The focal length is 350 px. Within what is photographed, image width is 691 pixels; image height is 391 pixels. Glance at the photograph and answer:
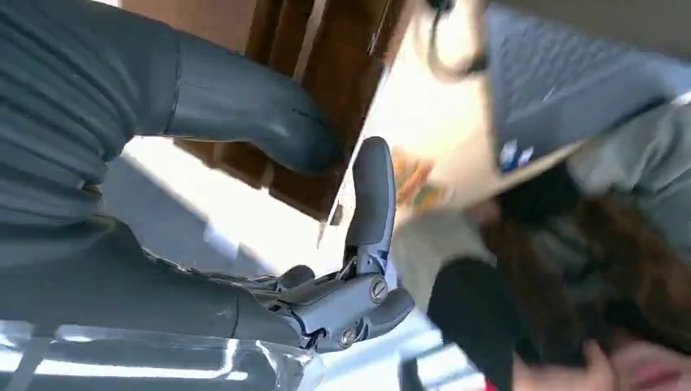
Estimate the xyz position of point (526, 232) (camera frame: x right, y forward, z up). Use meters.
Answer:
(0.284, 0.550, -0.053)

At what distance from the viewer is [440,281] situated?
1.441 ft

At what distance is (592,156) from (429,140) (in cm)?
26.3

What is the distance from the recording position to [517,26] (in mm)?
332

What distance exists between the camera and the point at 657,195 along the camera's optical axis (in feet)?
1.563

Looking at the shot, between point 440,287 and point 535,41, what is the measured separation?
0.292 meters

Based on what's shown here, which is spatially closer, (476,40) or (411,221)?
(476,40)

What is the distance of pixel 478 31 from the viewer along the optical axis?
33.9 centimetres

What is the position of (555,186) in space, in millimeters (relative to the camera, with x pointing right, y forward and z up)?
(327, 547, 18)

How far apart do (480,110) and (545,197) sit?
23.6cm

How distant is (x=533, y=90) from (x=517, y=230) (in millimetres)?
243

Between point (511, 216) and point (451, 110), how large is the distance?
0.260 metres

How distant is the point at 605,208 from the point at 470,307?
278 millimetres

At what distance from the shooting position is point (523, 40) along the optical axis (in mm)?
344

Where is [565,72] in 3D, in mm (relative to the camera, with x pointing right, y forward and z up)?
(246, 391, 142)

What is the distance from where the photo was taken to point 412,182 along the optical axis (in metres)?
0.472

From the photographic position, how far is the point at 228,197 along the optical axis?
402 millimetres

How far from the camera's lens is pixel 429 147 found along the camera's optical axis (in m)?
0.437

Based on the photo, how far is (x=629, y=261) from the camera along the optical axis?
479 millimetres

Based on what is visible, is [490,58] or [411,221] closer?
[490,58]
